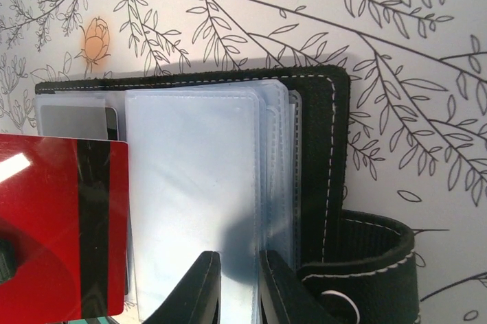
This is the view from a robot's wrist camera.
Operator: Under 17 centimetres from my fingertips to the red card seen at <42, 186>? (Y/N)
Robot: Y
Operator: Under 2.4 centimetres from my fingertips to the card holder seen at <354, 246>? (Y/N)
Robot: N
